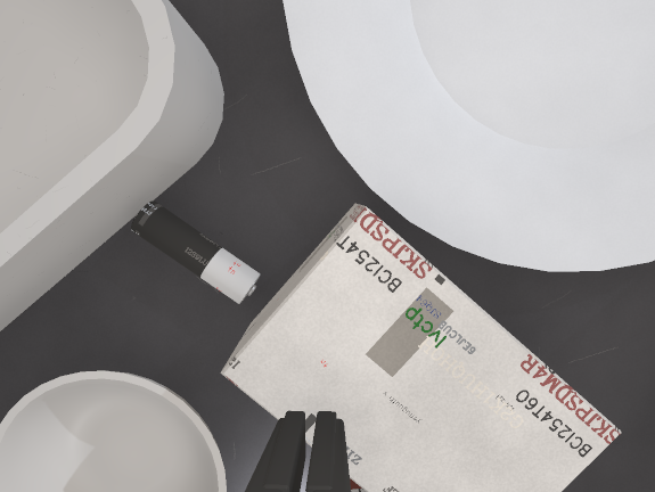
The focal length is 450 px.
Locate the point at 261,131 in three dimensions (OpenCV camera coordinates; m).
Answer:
(-0.026, -0.045, 0.176)

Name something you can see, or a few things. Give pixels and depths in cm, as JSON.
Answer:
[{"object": "battery", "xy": [195, 252], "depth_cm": 16.7}, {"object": "box", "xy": [417, 384], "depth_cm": 13.1}, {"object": "bowl", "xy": [105, 457], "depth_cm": 18.7}]

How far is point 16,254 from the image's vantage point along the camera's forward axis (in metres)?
0.126

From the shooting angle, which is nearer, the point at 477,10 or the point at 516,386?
the point at 516,386

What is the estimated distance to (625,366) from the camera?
0.610 feet

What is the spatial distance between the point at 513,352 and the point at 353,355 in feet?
0.152

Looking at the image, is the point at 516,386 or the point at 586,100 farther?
the point at 586,100

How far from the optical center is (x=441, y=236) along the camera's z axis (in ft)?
0.544

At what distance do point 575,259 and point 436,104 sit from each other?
0.077 metres

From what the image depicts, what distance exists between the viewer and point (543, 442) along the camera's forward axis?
0.133m

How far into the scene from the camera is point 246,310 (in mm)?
184

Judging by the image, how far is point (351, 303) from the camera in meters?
0.128

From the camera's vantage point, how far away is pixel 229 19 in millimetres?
171

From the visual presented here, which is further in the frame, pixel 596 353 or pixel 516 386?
pixel 596 353

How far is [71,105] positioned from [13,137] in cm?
2.6

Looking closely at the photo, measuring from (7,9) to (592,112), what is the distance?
0.222 meters

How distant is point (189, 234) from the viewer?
169mm

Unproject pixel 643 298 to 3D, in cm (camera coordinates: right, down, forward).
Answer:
(12.9, 2.2, 18.3)
